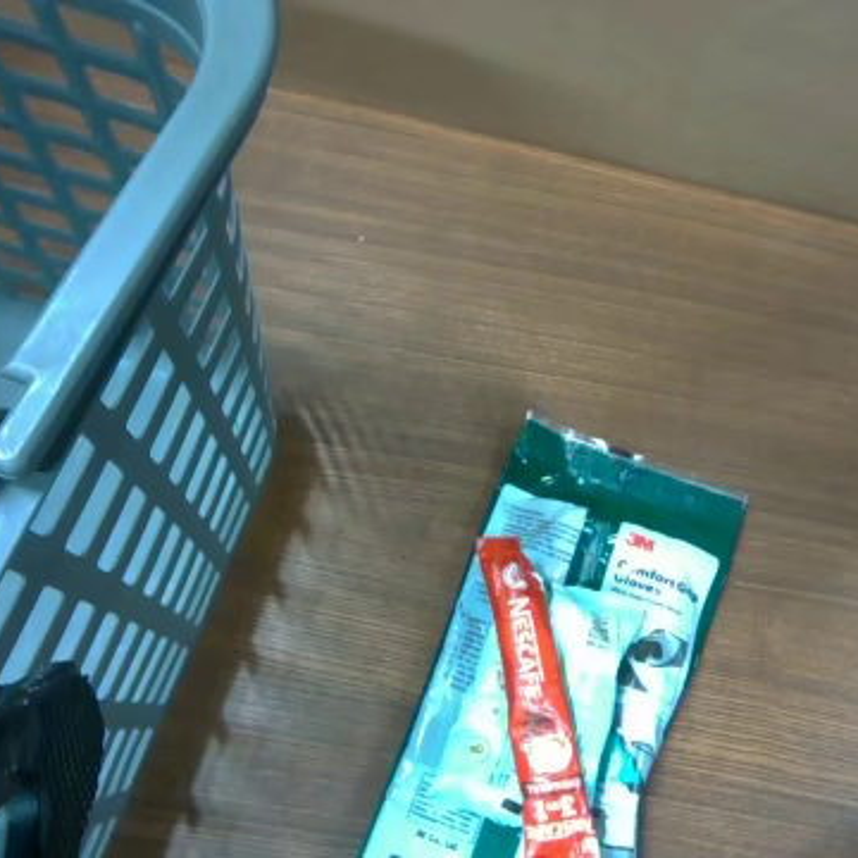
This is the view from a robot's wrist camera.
the grey lattice basket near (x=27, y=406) left-right relation to gripper - Left
depth of the green plastic packet - 43.4 cm
L/R of the green plastic packet w.r.t. gripper - Right
